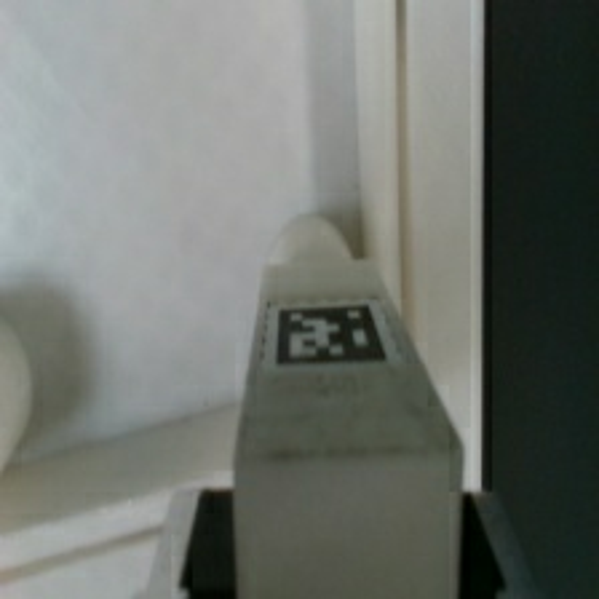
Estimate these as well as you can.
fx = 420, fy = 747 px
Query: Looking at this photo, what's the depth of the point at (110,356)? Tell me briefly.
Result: The depth is 0.142 metres.
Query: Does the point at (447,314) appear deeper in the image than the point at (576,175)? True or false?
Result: False
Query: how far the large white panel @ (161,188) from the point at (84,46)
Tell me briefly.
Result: Best guess: 0.031 metres.
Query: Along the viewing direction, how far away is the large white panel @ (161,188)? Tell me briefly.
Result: Around 0.134 metres.
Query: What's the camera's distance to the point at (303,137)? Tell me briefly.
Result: Maybe 0.135 metres.
